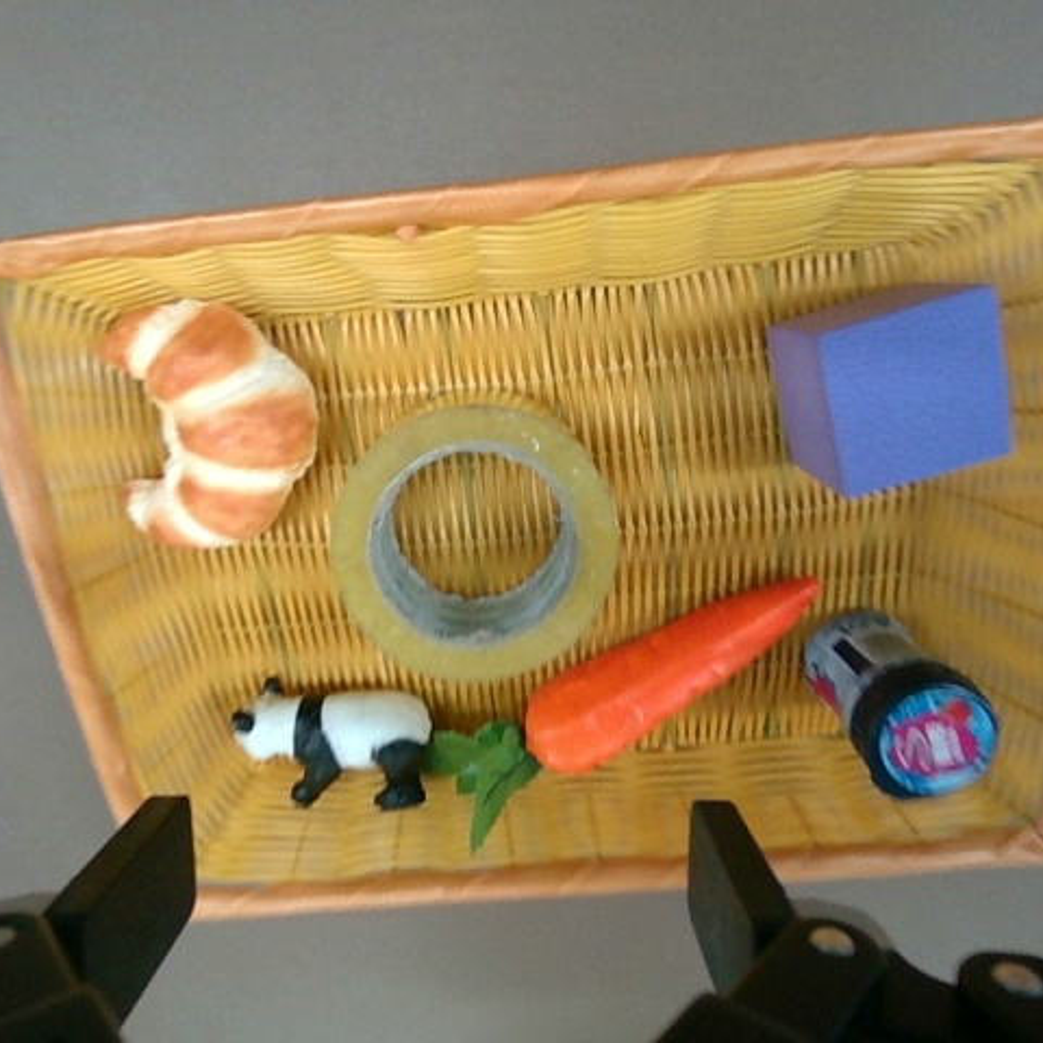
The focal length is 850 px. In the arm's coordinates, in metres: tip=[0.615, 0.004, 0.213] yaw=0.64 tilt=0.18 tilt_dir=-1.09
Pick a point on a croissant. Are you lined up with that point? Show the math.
Croissant: pixel (233, 396)
Going straight down, the gripper lands at: (484, 542)
Error right in the image ≈ -0.089 m
Error up in the image ≈ 0.071 m
Image right, in the arm's axes = (cos(yaw), sin(yaw)) = (cos(0.64), sin(0.64)) = (0.802, 0.597)
Image up, in the arm's axes = (-sin(yaw), cos(yaw)) = (-0.597, 0.802)
Move = error right × image right + error up × image up = -0.089 × (0.802, 0.597) + 0.071 × (-0.597, 0.802) = (-0.114, 0.004) m
New position = tip + move = (0.615, 0.004) + (-0.114, 0.004) = (0.501, 0.008) m
Distance to move = √((-0.114)² + 0.004²) = 0.114 m
Lined up (within 0.02 m)? 0.114 ≥ 0.02, so no
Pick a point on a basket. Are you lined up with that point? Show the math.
Basket: pixel (609, 298)
Going straight down, the gripper lands at: (484, 542)
Error right in the image ≈ 0.053 m
Error up in the image ≈ 0.104 m
Image right, in the arm's axes = (cos(yaw), sin(yaw)) = (cos(0.64), sin(0.64)) = (0.802, 0.597)
Image up, in the arm's axes = (-sin(yaw), cos(yaw)) = (-0.597, 0.802)
Move = error right × image right + error up × image up = 0.053 × (0.802, 0.597) + 0.104 × (-0.597, 0.802) = (-0.020, 0.115) m
New position = tip + move = (0.615, 0.004) + (-0.020, 0.115) = (0.595, 0.119) m
Distance to move = √((-0.020)² + 0.115²) = 0.117 m
Lined up (within 0.02 m)? 0.117 ≥ 0.02, so no
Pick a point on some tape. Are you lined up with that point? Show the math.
Tape: pixel (435, 631)
Going straight down, the gripper lands at: (484, 542)
Error right in the image ≈ -0.019 m
Error up in the image ≈ -0.025 m
Image right, in the arm's axes = (cos(yaw), sin(yaw)) = (cos(0.64), sin(0.64)) = (0.802, 0.597)
Image up, in the arm's axes = (-sin(yaw), cos(yaw)) = (-0.597, 0.802)
Move = error right × image right + error up × image up = -0.019 × (0.802, 0.597) + (-0.025) × (-0.597, 0.802) = (0.000, -0.031) m
New position = tip + move = (0.615, 0.004) + (0.000, -0.031) = (0.615, -0.027) m
Distance to move = √(0.000² + (-0.031)²) = 0.031 m
Lined up (within 0.02 m)? 0.031 ≥ 0.02, so no
